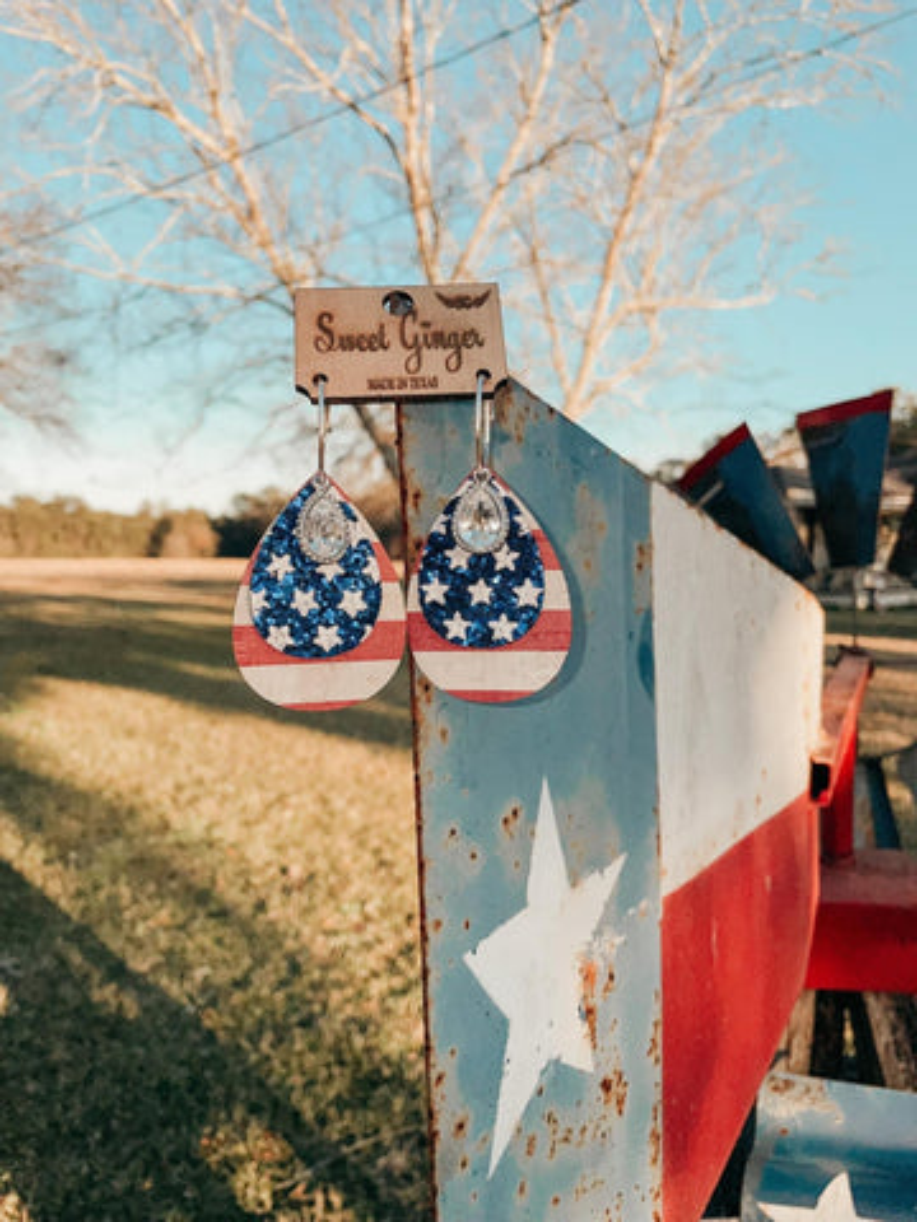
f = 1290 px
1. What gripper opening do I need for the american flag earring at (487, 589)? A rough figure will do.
In reality, the american flag earring at (487, 589) is 4 cm wide.
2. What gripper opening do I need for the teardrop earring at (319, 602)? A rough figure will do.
In reality, the teardrop earring at (319, 602) is 4 cm wide.
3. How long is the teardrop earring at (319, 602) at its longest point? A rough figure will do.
Judging from the image, the teardrop earring at (319, 602) is about 8 cm long.
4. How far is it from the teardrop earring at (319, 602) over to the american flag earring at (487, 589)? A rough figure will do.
Going straight from the teardrop earring at (319, 602) to the american flag earring at (487, 589) covers 4 cm.
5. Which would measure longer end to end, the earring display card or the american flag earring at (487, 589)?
Physically, out of the american flag earring at (487, 589) and the earring display card, the larger is the american flag earring.
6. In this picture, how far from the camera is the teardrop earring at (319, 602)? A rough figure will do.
The picture puts the teardrop earring at (319, 602) at a depth of 30 cm.
